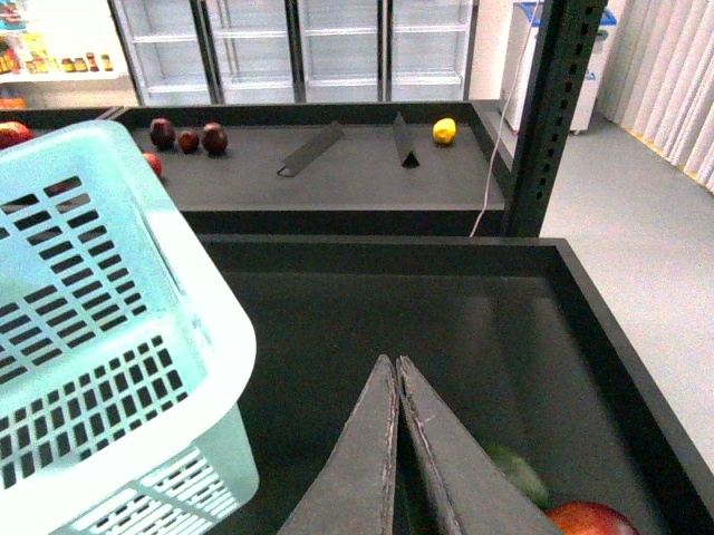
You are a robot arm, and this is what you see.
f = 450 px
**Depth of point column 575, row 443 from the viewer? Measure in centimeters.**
53.3

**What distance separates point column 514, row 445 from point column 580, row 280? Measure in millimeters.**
298

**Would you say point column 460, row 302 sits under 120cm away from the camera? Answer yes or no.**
yes

